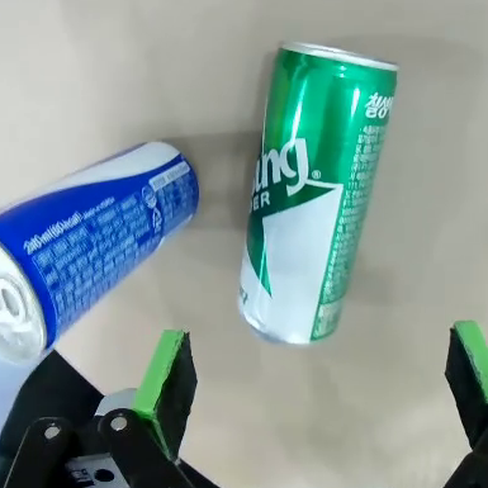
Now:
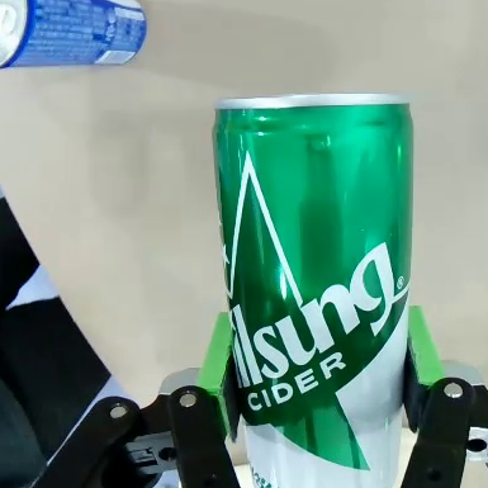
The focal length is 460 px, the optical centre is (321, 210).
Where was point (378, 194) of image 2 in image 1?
moved
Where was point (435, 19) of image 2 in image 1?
out of view
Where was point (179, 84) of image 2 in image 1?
hidden
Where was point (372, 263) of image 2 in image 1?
moved
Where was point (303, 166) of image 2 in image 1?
moved
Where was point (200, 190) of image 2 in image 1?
[331, 350]
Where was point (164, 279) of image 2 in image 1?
[310, 439]
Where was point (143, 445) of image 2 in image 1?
on the gripper
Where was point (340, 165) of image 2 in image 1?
moved
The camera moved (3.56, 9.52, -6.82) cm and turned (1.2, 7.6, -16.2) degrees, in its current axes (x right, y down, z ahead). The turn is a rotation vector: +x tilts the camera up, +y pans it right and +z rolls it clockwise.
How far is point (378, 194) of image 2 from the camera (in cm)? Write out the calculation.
In image 1: it moved, so can't triangulate
Depth: about 10.2 cm
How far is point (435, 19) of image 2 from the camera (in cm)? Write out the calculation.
In image 1: out of view, so can't triangulate
Depth: about 27.4 cm
